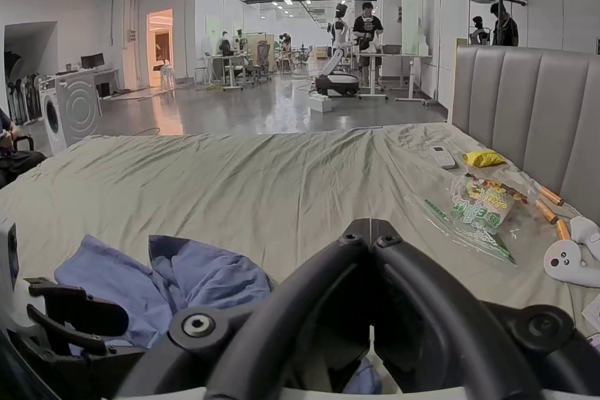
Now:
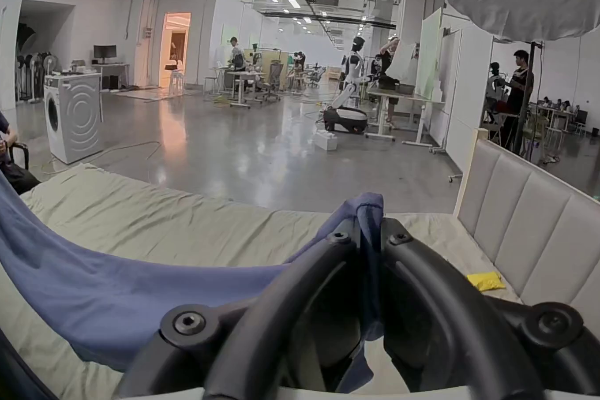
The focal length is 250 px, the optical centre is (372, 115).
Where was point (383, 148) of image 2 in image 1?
[377, 105]
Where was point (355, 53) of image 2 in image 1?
[339, 19]
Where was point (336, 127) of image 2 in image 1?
[329, 92]
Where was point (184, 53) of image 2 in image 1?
[170, 51]
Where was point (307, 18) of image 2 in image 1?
[288, 0]
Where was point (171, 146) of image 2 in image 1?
[169, 131]
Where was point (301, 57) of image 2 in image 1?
[286, 38]
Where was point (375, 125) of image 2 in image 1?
[367, 88]
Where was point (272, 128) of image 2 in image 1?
[267, 102]
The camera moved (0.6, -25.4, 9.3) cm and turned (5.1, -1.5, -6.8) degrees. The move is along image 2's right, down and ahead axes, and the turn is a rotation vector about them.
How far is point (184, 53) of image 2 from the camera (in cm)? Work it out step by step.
Same point in image 1: (170, 51)
Lens distortion: too large to triangulate
Depth by eye ≈ 571.9 cm
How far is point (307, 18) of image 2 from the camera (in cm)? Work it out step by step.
Same point in image 1: (288, 0)
Lens distortion: too large to triangulate
Depth by eye ≈ 663.2 cm
